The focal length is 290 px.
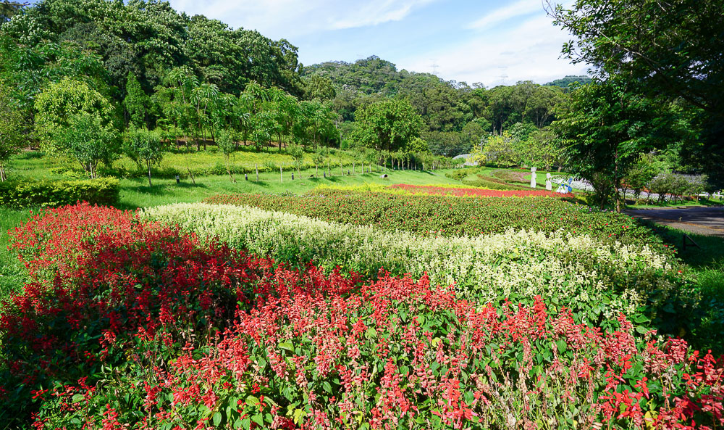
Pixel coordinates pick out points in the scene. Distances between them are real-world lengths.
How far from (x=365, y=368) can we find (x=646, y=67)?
961 centimetres

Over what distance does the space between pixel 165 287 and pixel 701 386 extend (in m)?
5.77

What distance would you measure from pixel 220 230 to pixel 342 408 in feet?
21.2

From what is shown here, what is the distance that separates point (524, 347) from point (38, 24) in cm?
5465

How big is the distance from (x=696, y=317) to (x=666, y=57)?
6560 millimetres

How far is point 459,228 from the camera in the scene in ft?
28.5

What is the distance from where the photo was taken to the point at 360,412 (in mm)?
2270

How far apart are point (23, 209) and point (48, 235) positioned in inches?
183

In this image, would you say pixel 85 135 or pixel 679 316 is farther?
pixel 85 135

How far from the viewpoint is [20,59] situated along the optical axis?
24.2m

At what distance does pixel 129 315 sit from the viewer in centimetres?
376

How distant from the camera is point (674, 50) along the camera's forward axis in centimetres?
627

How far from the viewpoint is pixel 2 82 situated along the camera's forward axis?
19469 millimetres

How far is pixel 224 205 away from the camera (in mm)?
10961

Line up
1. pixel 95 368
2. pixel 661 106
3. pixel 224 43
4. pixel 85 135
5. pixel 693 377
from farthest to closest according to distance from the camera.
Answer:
pixel 224 43
pixel 85 135
pixel 661 106
pixel 95 368
pixel 693 377

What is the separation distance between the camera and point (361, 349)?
111 inches

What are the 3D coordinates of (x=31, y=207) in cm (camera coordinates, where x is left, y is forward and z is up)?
(1209, 1064, 29)

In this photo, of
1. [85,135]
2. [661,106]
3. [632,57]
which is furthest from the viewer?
[85,135]

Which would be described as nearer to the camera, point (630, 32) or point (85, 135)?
point (630, 32)

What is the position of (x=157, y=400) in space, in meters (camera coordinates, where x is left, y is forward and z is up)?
(1.77, 2.52, -1.61)

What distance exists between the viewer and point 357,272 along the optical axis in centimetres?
465

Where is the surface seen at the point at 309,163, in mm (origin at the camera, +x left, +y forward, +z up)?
(6548, 36281, 6413)

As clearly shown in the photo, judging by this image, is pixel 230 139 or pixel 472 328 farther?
pixel 230 139
